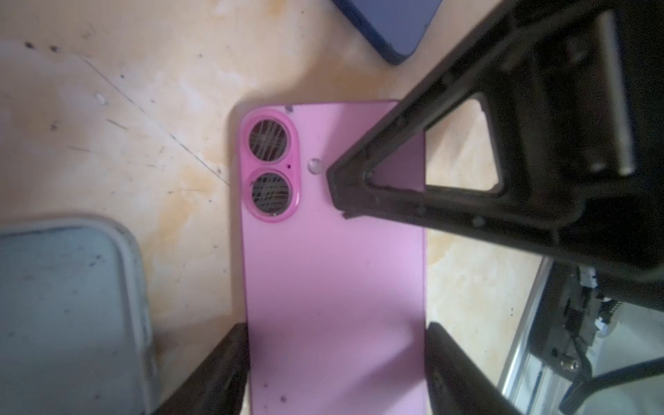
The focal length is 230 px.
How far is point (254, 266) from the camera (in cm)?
8.8
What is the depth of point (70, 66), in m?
0.074
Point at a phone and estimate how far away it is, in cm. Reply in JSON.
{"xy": [334, 269], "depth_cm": 8.9}
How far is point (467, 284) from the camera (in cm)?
15.5
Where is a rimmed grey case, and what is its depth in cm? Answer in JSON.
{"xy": [68, 315], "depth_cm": 7.5}
